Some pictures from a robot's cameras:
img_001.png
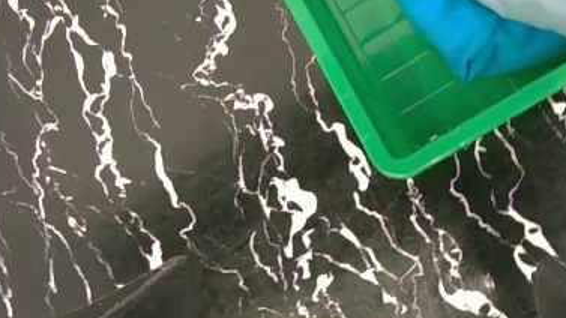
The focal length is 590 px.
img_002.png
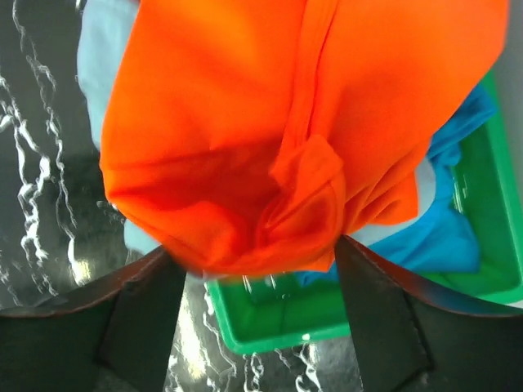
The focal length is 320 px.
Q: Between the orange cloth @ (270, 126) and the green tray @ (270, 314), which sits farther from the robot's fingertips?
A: green tray
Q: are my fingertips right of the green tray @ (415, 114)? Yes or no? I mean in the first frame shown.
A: No
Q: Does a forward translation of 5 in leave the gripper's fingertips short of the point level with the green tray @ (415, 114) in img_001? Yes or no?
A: Yes
